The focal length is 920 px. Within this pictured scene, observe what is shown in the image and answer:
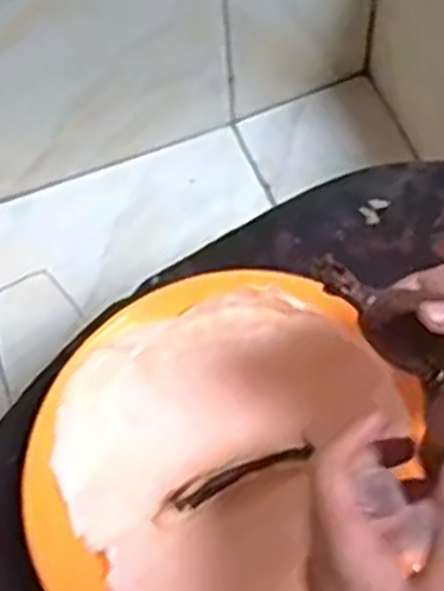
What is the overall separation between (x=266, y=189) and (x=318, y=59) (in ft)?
0.481

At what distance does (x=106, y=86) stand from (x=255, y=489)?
46.7 centimetres

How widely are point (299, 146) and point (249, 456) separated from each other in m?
0.505

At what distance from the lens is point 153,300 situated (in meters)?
0.538

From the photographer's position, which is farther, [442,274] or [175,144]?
[175,144]

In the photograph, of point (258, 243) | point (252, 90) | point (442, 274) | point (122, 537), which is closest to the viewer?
point (442, 274)

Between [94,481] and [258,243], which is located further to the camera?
[258,243]

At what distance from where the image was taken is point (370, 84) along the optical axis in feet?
3.210

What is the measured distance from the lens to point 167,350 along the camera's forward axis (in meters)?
0.531

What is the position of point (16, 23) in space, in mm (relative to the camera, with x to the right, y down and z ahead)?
(-169, -222, 748)

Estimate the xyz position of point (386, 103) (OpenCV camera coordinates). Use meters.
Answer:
(0.176, -0.204, 0.960)

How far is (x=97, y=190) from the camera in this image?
0.934 m

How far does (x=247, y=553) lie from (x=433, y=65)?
494mm

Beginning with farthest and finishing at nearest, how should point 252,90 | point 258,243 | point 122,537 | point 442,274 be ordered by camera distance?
point 252,90
point 258,243
point 122,537
point 442,274

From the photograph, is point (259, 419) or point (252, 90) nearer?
point (259, 419)

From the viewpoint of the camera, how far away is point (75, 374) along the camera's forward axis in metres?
0.527

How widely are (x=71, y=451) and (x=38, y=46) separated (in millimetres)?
406

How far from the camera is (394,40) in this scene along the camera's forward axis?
2.788 feet

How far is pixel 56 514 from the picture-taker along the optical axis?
48.9 centimetres

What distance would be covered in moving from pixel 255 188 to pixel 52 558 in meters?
0.535

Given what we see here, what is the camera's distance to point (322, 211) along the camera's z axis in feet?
1.906

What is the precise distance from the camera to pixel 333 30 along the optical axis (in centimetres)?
90.1

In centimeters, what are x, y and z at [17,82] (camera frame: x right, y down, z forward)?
(-18.0, -18.7, 81.0)
